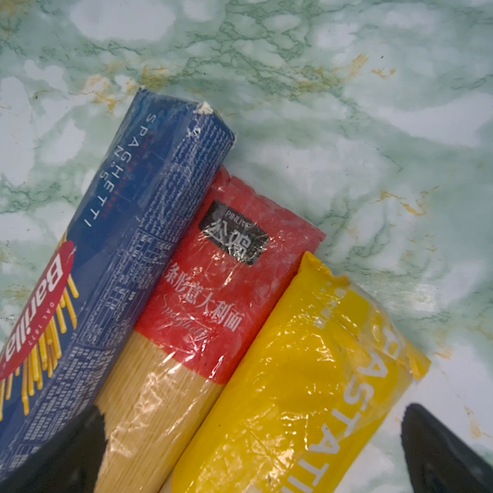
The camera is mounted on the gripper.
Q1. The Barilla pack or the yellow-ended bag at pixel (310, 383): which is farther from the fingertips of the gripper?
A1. Barilla pack

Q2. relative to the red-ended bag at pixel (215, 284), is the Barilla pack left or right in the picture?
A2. left

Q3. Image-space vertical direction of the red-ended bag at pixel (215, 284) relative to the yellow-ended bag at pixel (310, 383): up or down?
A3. up

